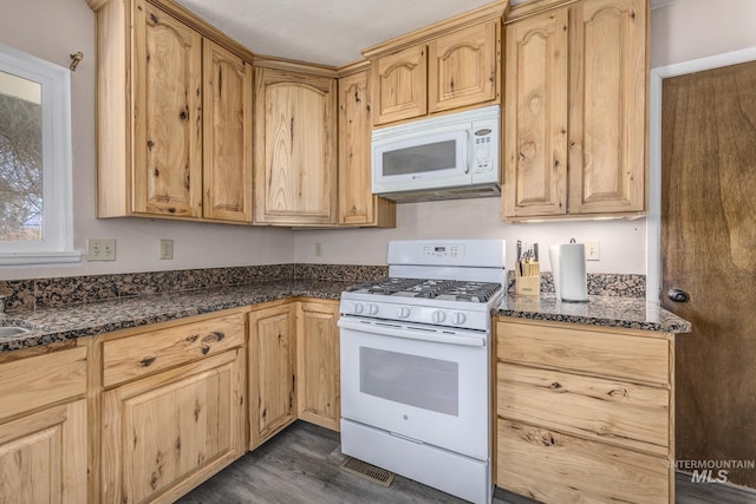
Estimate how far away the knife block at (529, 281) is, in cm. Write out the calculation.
Edges: (530, 261), (529, 296)
Actual span ≈ 19.0 cm
Apparent span = √((530 − 529)² + (296 − 261)²) = 35 px
Focal length ≈ 340 px
Distance from the camera = focal length × actual span ÷ apparent span = 340 × 19.0 ÷ 35 = 184.6 cm
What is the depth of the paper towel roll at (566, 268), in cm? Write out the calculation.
Edges: (566, 243), (572, 302)
Actual span ≈ 28.8 cm
Apparent span = √((572 − 566)² + (302 − 243)²) = 59 px
Distance from the camera = focal length × actual span ÷ apparent span = 340 × 28.8 ÷ 59 = 166.0 cm
